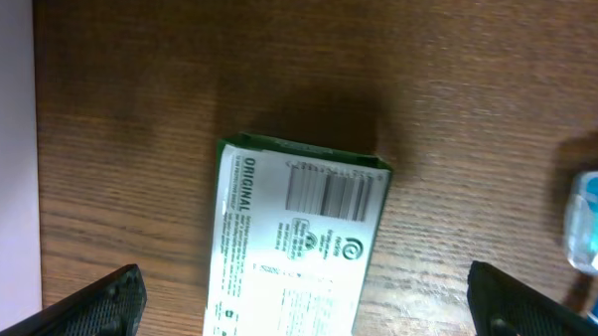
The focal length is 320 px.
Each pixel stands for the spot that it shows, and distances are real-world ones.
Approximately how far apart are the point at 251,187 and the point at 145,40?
0.237 feet

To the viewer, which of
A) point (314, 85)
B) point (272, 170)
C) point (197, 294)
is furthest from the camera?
point (197, 294)

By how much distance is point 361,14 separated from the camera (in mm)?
113

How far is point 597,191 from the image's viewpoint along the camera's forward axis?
0.364ft

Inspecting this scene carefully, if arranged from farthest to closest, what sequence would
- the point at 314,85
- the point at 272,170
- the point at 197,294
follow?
the point at 197,294 > the point at 314,85 > the point at 272,170

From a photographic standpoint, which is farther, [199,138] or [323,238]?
[199,138]

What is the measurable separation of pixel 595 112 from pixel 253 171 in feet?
0.406

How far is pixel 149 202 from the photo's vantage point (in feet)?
0.451

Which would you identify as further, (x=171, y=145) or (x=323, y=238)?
(x=171, y=145)

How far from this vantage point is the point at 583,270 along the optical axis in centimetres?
12.0

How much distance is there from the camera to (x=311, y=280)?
10.9 cm

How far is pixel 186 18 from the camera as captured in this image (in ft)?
0.387

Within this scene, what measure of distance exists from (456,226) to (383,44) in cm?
7.6

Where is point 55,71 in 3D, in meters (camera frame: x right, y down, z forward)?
(-0.097, -0.038, 0.126)

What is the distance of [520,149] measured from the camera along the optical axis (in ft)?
0.394

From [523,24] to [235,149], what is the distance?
108 millimetres

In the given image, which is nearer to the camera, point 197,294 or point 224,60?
point 224,60

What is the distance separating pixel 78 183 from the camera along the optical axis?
0.452ft

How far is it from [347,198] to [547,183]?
83 millimetres

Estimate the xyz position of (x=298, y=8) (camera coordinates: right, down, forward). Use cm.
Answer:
(0.0, -5.7, 11.4)

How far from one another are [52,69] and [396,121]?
0.137 meters

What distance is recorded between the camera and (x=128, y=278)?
0.087 m

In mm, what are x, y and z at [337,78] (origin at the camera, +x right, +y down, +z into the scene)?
(14, -33, 119)
